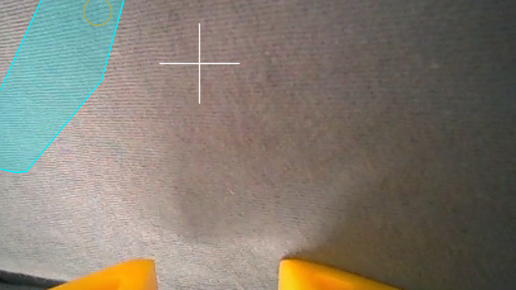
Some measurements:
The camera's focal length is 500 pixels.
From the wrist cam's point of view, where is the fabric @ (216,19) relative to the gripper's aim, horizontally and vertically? left: 0.1 centimetres, up: 5.2 centimetres
